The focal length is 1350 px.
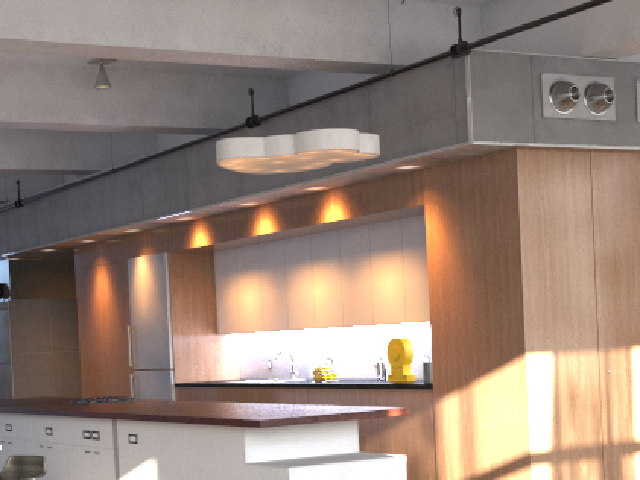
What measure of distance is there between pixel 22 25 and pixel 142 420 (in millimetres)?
2908

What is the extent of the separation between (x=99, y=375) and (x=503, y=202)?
747 centimetres

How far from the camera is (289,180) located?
443 inches

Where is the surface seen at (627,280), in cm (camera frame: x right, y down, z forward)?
(226, 31, 1012)

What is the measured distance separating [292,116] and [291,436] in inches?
130

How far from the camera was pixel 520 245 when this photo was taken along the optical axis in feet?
31.5

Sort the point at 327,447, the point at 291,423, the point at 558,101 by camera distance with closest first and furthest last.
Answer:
the point at 291,423, the point at 327,447, the point at 558,101

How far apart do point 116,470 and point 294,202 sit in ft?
10.1

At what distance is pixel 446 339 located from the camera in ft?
33.7

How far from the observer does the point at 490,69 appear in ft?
31.0

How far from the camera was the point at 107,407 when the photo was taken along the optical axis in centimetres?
1100

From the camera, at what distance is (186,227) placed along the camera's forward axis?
45.6 ft

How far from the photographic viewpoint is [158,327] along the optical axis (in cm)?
1434

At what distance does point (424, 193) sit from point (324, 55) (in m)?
1.35

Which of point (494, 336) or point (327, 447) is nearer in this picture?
point (327, 447)

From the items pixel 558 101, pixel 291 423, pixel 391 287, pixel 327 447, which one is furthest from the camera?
pixel 391 287

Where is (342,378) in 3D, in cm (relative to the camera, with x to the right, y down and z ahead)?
(22, 133, 1285)

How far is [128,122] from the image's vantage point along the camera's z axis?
12.3 meters

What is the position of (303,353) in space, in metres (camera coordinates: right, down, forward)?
(-0.17, 1.14, 13.48)

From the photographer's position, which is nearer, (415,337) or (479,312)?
(479,312)

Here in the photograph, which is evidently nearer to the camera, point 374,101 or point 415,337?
point 374,101

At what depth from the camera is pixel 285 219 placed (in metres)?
12.3

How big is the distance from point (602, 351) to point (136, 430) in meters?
3.51
